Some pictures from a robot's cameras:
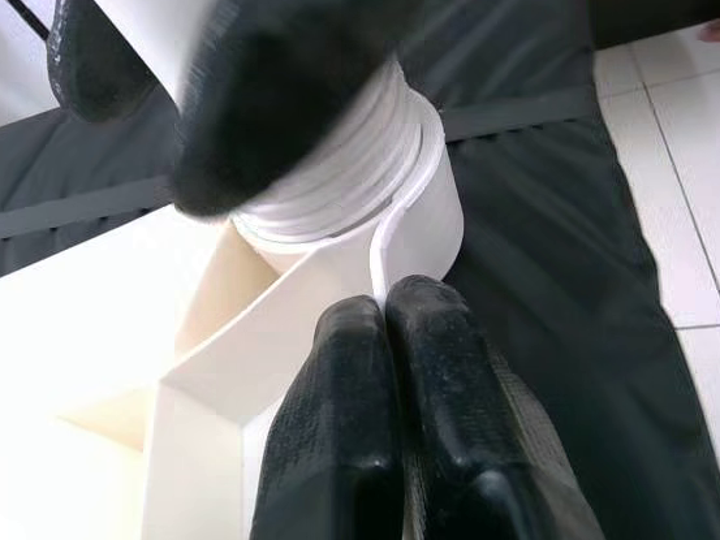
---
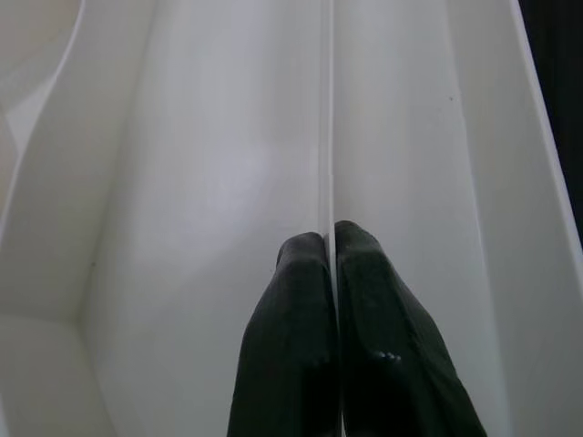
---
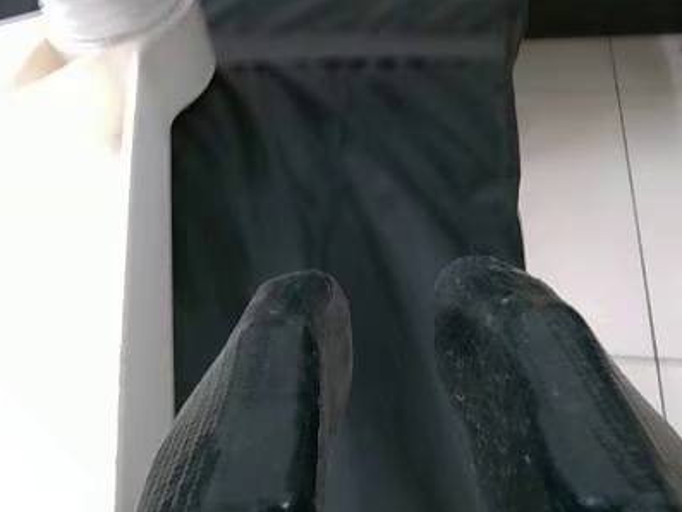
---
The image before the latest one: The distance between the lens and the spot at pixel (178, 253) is 0.12 m.
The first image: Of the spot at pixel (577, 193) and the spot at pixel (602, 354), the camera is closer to the spot at pixel (602, 354).
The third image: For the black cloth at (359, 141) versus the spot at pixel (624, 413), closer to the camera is the spot at pixel (624, 413).
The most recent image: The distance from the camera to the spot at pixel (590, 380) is 0.07 m.
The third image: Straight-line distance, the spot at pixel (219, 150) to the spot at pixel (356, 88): 0.06 m.
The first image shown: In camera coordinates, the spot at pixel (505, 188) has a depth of 0.20 m.
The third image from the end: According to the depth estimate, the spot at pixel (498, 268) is 0.19 m from the camera.
